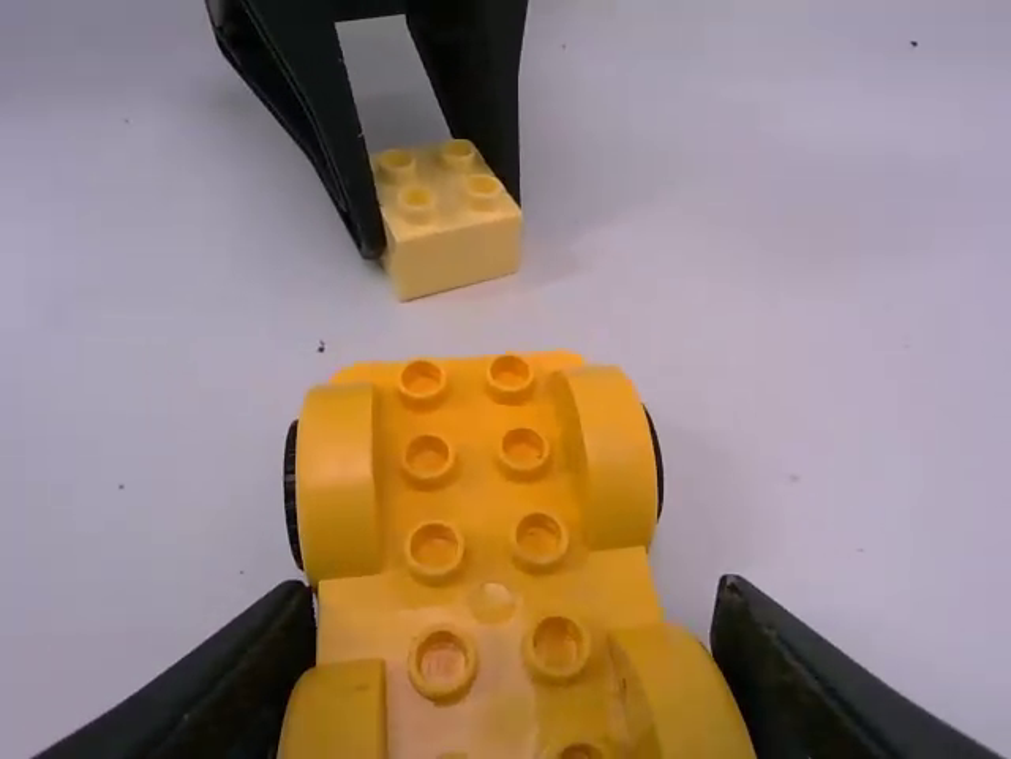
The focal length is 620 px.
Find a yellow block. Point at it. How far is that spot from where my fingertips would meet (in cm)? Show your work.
Where the fingertips would meet: pixel (511, 614), depth ≈ 9.5 cm
Yellow block: pixel (451, 217), depth ≈ 14.6 cm
Ahead = object depth − fingertip depth = 14.6 − 9.5 = 5.1 cm
Right of the fingertips ≈ -1.4 cm
Down from the fingertips ≈ -7.5 cm
Distance = √(ahead² + right² + down²) = √(5.1² + (-1.4)² + (-7.5)²) = 9.2 cm
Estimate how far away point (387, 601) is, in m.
0.09
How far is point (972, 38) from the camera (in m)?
0.28
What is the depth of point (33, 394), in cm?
13.2
